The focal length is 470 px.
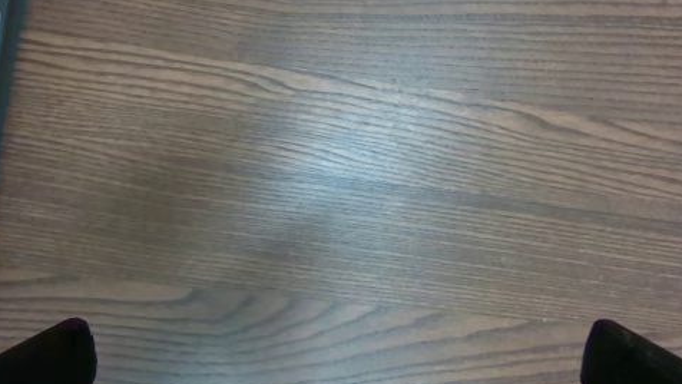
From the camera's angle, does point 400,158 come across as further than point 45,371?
Yes

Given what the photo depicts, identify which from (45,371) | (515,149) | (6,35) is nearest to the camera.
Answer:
(45,371)

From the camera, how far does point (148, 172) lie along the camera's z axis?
0.321m

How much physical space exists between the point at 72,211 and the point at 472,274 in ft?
0.954

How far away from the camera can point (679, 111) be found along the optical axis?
375 millimetres

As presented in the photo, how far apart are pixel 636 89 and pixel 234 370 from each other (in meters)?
0.377

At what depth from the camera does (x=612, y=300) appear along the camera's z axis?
0.372 metres

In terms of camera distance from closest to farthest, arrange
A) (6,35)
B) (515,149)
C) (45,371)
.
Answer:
(45,371) < (6,35) < (515,149)

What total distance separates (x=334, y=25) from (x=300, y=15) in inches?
1.01

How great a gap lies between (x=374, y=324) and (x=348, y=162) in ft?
0.397

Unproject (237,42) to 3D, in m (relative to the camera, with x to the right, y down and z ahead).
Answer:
(-0.074, -0.106, 0.326)

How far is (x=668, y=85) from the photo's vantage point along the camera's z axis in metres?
0.373

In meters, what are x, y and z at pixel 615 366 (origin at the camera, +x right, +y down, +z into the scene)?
(0.048, 0.031, 0.083)

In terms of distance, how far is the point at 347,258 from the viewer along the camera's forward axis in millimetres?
342

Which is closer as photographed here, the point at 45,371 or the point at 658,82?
the point at 45,371

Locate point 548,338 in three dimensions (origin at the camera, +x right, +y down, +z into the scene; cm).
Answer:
(16.1, 11.4, 36.6)

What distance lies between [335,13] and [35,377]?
308 mm

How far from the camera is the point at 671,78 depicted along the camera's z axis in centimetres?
37.3

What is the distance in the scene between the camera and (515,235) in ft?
1.178

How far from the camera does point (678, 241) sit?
378mm

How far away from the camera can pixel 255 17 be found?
0.327m

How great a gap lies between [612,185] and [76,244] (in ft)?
1.318

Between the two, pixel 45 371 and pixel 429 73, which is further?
pixel 429 73
